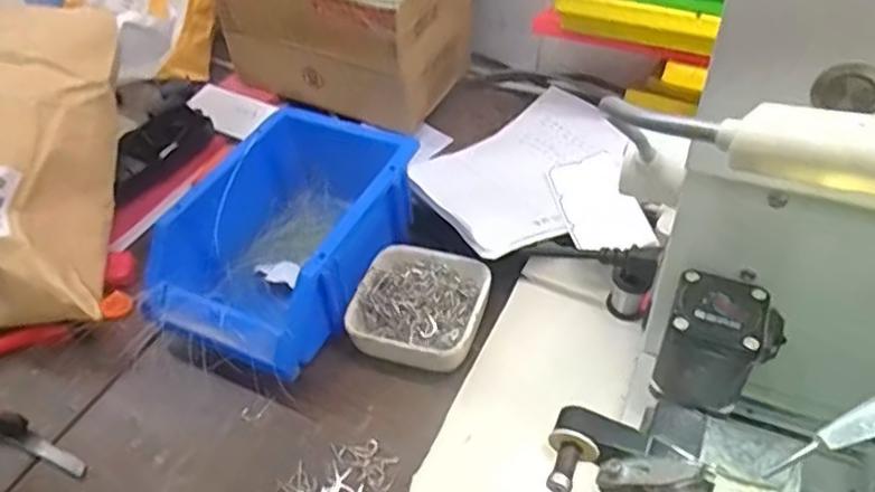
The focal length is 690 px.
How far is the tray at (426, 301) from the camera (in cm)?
45.6
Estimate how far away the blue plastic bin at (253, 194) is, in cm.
46.8
